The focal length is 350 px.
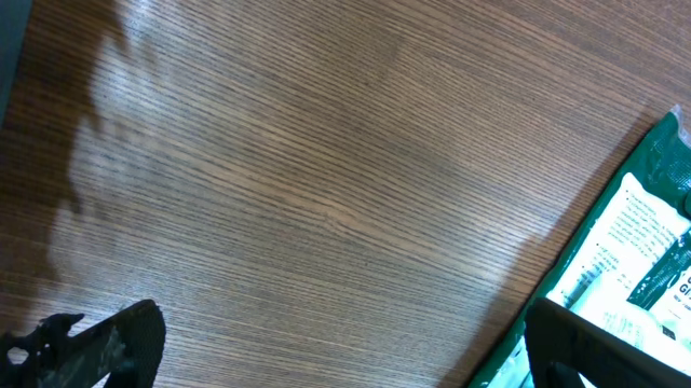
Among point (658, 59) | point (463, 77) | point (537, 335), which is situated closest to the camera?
point (537, 335)

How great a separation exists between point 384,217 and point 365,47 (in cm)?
8.3

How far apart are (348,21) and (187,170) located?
102 millimetres

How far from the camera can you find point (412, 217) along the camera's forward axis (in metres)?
0.183

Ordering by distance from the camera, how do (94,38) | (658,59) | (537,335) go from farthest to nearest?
(658,59)
(94,38)
(537,335)

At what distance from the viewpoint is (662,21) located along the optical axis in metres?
0.196

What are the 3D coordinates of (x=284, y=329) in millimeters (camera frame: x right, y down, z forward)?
(-32, 68, 178)

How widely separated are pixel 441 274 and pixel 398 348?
0.047 meters

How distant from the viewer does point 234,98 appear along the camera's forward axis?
0.158m

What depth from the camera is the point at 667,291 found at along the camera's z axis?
0.209m

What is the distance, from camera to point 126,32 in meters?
0.146

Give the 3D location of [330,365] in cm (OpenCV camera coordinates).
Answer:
(-0.8, 9.1, 18.6)

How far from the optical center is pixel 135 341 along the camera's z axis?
0.269 ft

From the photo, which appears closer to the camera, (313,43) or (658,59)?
(313,43)

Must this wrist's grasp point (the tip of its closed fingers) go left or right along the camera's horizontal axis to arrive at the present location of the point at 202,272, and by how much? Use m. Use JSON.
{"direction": "left", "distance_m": 0.068}

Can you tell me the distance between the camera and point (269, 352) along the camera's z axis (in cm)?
17.8

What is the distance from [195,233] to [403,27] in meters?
0.139

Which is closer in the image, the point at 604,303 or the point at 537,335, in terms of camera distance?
the point at 537,335

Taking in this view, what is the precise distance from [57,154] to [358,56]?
139 millimetres

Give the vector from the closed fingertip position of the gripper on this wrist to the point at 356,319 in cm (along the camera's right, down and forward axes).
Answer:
(0.6, 3.2, 9.0)

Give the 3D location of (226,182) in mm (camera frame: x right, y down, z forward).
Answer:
(-56, -6, 163)

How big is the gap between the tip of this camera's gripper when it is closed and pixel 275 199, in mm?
86

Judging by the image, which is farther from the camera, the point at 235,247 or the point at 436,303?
the point at 436,303

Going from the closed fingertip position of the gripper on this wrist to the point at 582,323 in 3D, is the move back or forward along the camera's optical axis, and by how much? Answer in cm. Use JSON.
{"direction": "back", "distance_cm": 2.0}

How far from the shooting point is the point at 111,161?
0.499 feet

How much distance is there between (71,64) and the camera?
144 mm

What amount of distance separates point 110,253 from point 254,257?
6.3 cm
